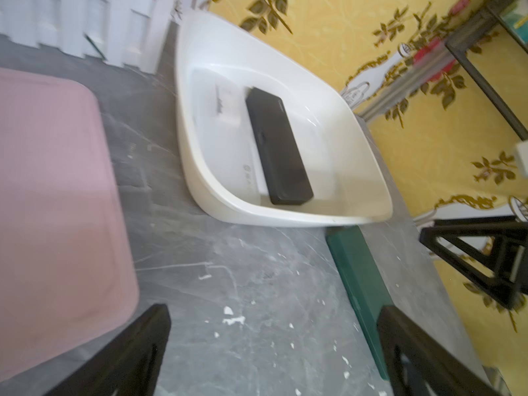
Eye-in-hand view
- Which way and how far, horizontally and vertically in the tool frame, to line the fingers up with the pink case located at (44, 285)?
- Left by 13.8 centimetres; down by 2.1 centimetres
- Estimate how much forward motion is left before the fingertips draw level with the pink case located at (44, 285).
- Approximately 3.5 centimetres
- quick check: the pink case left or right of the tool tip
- Left
